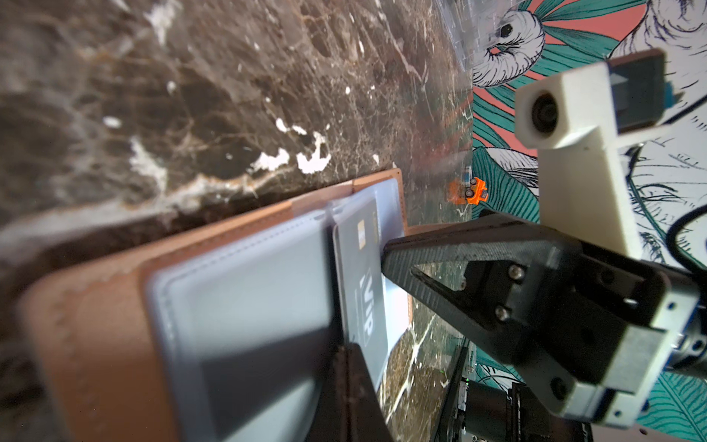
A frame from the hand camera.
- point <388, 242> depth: 143 millimetres
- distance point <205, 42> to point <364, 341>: 113 millimetres
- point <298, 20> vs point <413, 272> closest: point <298, 20>
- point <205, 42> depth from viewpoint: 62 millimetres
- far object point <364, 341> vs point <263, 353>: point <364, 341>
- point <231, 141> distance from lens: 69 millimetres
